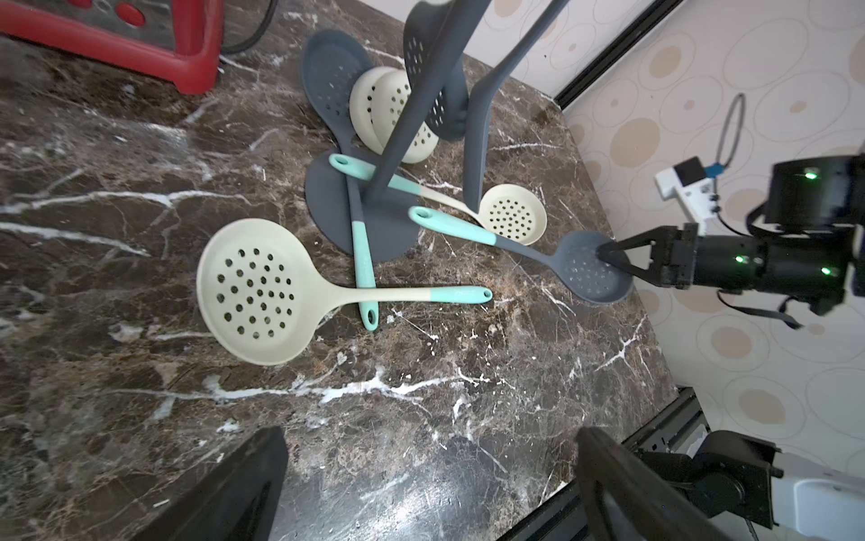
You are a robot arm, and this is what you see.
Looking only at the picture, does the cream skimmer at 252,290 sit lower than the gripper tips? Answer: No
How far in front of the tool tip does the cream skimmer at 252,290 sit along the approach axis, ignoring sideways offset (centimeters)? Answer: 13.6 centimeters
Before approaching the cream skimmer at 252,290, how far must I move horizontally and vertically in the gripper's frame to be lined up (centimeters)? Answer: Left 13.3 centimeters / down 2.9 centimeters
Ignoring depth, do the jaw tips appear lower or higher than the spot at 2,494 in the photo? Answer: Higher
